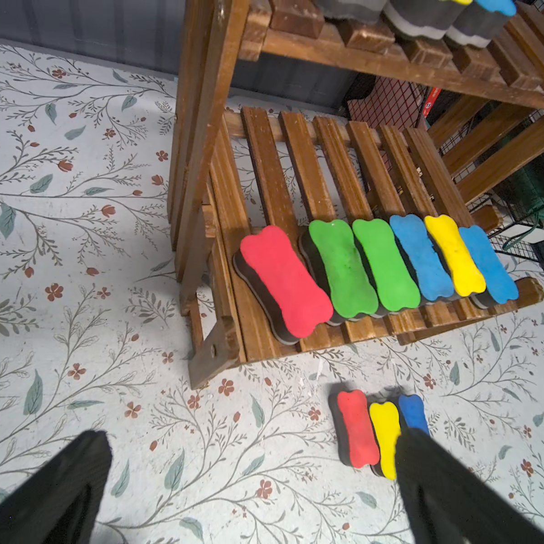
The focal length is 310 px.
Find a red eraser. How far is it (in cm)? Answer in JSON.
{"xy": [303, 303], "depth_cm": 19.2}
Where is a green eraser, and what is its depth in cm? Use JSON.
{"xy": [394, 284], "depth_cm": 22.1}
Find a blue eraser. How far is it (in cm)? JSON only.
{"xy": [409, 229], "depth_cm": 24.9}
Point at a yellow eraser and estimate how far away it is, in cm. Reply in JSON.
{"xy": [470, 282], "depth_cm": 24.9}
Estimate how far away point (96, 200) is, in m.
0.359
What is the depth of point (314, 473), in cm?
31.6
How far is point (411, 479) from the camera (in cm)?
8.6
